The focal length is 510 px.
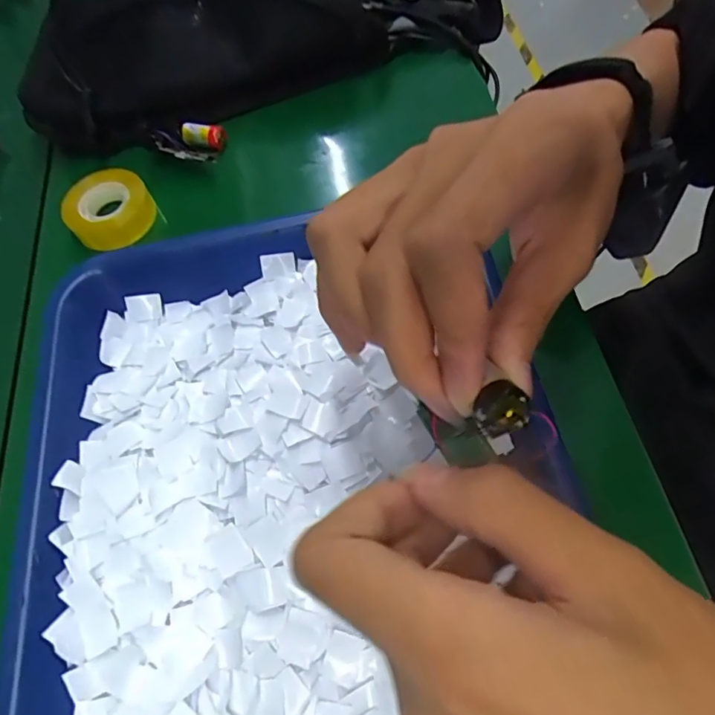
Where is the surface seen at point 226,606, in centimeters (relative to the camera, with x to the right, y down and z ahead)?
(-5.9, 11.2, 22.7)

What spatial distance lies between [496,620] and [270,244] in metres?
0.25

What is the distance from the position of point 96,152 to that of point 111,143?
1.6 cm

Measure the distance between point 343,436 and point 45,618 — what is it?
5.87 inches

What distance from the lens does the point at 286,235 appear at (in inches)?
11.93

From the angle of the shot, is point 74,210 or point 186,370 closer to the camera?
point 186,370

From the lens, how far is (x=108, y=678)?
0.717ft

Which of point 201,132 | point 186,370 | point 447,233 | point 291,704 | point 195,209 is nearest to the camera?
point 447,233

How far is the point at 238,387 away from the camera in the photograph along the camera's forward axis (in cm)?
26.0

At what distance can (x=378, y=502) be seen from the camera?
0.14 m

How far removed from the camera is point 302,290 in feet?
0.98

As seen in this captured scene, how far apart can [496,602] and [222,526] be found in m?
0.16

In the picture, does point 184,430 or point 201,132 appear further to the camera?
point 201,132

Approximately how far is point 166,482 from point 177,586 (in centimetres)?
4.6

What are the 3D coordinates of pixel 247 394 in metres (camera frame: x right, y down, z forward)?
(-0.055, 0.019, 0.256)

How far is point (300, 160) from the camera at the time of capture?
1.540 feet

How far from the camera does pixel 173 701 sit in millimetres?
215

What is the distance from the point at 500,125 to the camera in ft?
0.47

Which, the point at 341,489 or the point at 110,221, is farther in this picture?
the point at 110,221

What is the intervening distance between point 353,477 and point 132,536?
0.342 feet

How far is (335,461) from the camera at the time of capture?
0.24 m

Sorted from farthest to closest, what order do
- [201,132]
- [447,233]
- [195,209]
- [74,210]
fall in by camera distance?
[195,209]
[201,132]
[74,210]
[447,233]

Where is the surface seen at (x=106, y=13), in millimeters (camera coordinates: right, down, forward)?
(-184, -253, 373)
